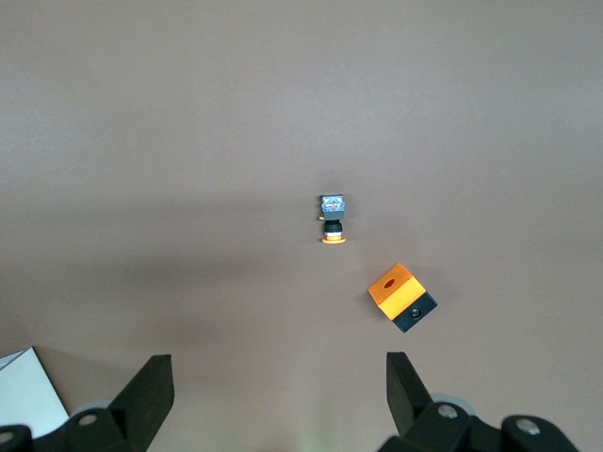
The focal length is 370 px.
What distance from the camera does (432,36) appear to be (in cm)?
55.0

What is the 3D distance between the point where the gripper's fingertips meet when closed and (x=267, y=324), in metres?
0.486

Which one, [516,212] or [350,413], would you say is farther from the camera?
[350,413]

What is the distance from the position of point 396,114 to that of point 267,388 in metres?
0.524

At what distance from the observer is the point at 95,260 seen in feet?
1.950

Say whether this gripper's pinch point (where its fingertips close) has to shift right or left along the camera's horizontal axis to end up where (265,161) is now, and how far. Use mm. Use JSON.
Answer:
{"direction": "left", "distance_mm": 50}

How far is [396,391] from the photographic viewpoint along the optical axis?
141mm

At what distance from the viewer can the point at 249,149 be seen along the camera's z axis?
57.3 centimetres

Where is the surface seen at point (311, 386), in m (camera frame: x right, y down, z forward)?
(0.014, 0.291, 0.665)

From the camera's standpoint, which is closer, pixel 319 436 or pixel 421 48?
pixel 421 48

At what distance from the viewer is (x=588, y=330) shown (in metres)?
0.665

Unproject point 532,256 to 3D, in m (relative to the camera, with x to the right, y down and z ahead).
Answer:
(0.399, 0.051, 0.630)

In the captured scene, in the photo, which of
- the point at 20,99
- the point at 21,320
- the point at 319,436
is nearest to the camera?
the point at 20,99

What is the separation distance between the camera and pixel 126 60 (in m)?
0.538

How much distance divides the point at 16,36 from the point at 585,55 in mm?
856

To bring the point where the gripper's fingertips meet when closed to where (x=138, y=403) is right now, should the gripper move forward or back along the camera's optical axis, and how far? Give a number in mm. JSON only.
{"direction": "back", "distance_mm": 45}

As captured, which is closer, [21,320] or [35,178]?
[35,178]

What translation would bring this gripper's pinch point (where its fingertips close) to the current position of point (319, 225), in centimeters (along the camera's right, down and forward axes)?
(3.7, -6.3, 44.0)

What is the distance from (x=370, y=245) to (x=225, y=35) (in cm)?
39.7

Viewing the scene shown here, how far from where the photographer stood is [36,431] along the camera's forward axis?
0.563 m

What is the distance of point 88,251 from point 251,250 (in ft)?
0.870

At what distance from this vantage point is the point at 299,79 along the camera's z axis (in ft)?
1.819

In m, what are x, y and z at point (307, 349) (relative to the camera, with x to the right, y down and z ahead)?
(0.007, 0.218, 0.649)

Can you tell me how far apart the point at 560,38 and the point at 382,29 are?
0.910 ft

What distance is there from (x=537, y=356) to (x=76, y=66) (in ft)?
3.015

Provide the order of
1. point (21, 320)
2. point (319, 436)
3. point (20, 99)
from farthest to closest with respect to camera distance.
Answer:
point (319, 436) > point (21, 320) > point (20, 99)

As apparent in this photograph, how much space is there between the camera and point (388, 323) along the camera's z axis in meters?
0.645
